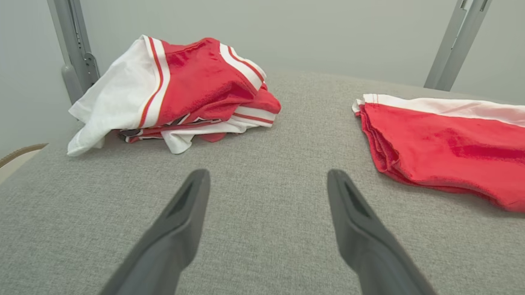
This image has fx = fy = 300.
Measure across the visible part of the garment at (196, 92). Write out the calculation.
Actual size ≈ 19.6 cm
Edges: (83, 96), (268, 91)
Apparent size = √((268 - 83)² + (96 - 91)²) = 185 px
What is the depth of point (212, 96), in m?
0.274
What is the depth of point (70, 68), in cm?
76.3
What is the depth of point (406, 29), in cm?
72.4
